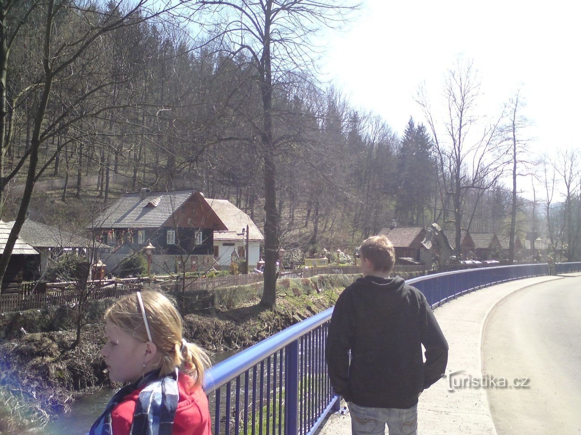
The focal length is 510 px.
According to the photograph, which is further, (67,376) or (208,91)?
(67,376)

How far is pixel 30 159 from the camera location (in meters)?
6.17

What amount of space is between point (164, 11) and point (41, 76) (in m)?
2.29

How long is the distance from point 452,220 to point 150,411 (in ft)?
149

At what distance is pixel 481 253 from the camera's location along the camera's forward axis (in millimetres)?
68125

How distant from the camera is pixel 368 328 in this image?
10.1ft

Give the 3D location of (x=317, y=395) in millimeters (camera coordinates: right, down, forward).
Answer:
(253, 1668, 4762)

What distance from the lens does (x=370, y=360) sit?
305 cm

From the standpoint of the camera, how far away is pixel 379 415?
3062 mm

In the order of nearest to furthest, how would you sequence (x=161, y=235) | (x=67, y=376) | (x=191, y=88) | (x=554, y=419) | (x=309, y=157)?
(x=554, y=419), (x=191, y=88), (x=67, y=376), (x=309, y=157), (x=161, y=235)

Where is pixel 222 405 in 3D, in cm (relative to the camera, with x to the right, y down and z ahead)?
(-142, 395, 1070)

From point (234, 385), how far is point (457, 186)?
4349 centimetres

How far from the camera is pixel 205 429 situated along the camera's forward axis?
1720 mm

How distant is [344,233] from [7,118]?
52900 millimetres

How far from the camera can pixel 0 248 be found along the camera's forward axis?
56.0ft

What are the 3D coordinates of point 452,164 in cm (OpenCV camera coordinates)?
(1405, -465, 4422)

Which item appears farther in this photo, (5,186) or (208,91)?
(208,91)

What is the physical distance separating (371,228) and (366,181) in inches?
245

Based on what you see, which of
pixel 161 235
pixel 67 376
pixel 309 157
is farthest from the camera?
pixel 161 235

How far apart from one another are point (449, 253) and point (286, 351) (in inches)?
2039

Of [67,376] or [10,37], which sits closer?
[10,37]

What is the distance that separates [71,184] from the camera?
47656 mm

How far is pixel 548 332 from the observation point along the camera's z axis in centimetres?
1188
